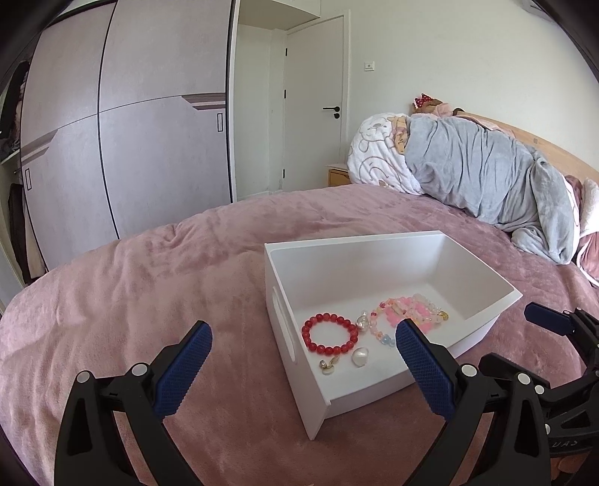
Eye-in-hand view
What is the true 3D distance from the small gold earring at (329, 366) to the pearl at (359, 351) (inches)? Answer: The pearl at (359, 351) lies at a distance from the small gold earring at (329, 366) of about 1.5 inches.
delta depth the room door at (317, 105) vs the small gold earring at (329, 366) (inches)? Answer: With the small gold earring at (329, 366) set to zero depth, the room door at (317, 105) sits at 62.3 inches.
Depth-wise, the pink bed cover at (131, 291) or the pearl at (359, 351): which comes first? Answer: In the comparison between the pink bed cover at (131, 291) and the pearl at (359, 351), the closer to the camera is the pearl.
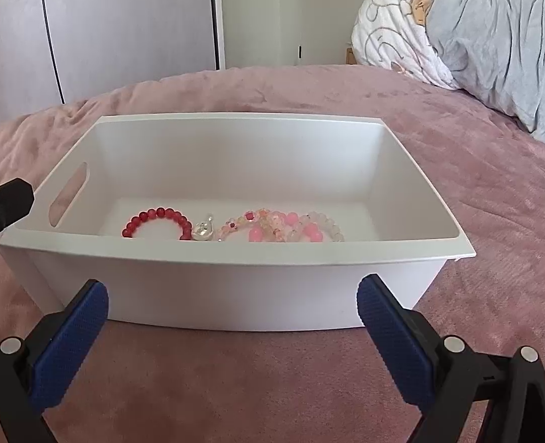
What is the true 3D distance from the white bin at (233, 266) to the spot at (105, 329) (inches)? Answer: The spot at (105, 329) lies at a distance from the white bin at (233, 266) of about 5.2 inches.
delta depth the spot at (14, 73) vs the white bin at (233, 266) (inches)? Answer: With the white bin at (233, 266) set to zero depth, the spot at (14, 73) sits at 35.8 inches.
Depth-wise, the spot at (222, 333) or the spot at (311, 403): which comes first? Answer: In the comparison between the spot at (222, 333) and the spot at (311, 403), the closer to the camera is the spot at (311, 403).
